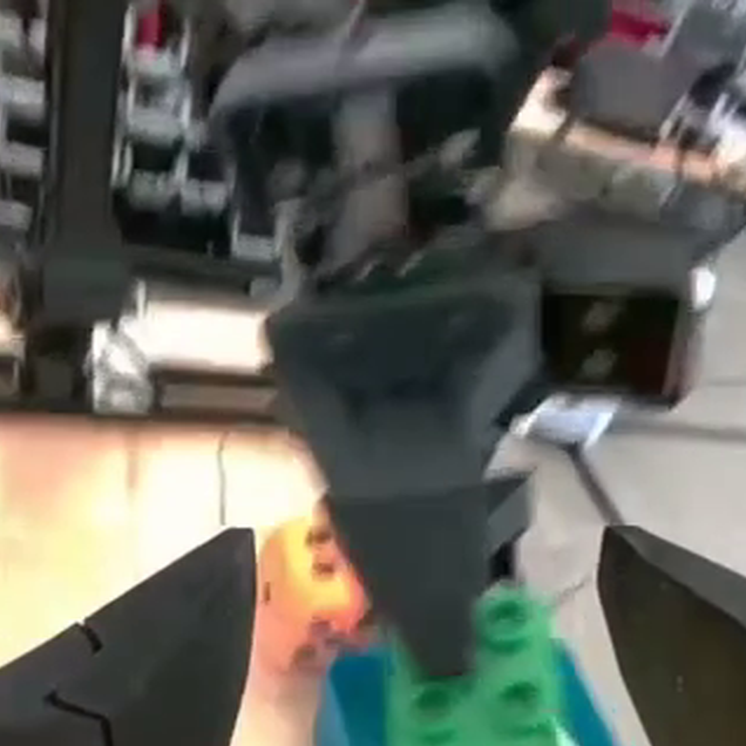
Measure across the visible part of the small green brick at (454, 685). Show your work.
Actual size ≈ 3.2 cm
Endpoints: (388, 691), (556, 677)
Apparent size = √((556 − 388)² + (691 − 677)²) = 169 px
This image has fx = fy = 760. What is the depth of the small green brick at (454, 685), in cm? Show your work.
Depth = focal length × actual size / apparent size = 760 × 3.2 / 169 = 14.4 cm
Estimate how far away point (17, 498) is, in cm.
57.3
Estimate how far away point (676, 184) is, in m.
2.50
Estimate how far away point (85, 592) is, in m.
0.53
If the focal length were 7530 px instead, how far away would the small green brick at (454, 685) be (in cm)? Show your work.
Depth = focal length × actual size / apparent size = 7530 × 3.2 / 169 = 142.6 cm
